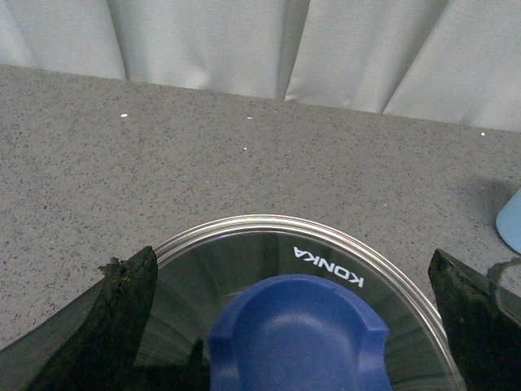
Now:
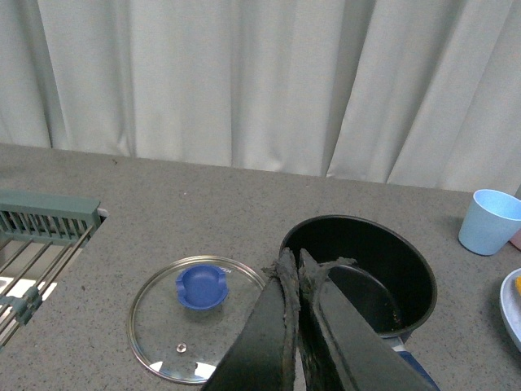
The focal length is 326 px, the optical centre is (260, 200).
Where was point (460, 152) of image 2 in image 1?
[520, 62]
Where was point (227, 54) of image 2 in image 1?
out of view
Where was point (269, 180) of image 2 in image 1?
[185, 106]
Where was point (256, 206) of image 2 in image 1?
[146, 158]
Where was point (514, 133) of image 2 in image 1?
out of view
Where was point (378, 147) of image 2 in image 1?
[376, 50]
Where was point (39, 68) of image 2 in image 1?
out of view
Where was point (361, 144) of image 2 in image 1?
[345, 42]
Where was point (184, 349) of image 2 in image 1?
out of view
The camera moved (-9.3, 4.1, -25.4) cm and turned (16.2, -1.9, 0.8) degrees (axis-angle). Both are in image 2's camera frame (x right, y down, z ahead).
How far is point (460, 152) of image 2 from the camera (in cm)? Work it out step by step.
In image 1: (520, 62)
Lens distortion: small
Corrected for the turn = (520, 62) rotated by (-16.2, 1.9, -0.8) degrees = (516, 156)
Parallax in x = 516 − 460 = 56 px
Pixels from centre = 516 − 260 = 256 px
Depth = (focal length × move right − pixels from centre × move ahead) ÷ parallax = (326 × (-9.3) − 256 × (-25.4)) ÷ 56 = (-3031.8 − (-6502.4)) ÷ 56 = 3470.6 ÷ 56 = 62.0 cm
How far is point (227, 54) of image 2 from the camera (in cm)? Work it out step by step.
In image 1: out of view, so can't triangulate
Depth ≈ 54.5 cm
